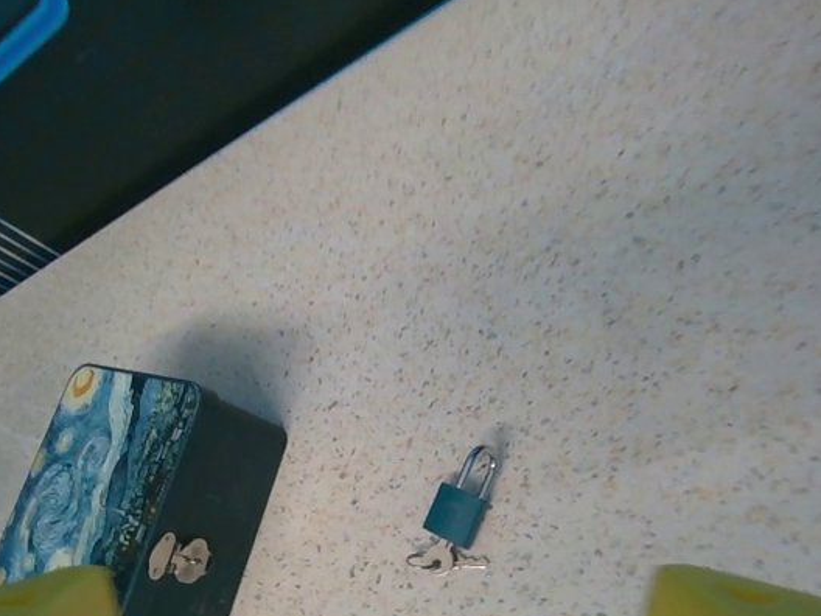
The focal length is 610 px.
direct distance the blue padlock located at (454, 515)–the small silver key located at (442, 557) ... 22 millimetres
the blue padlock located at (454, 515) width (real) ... 23 millimetres
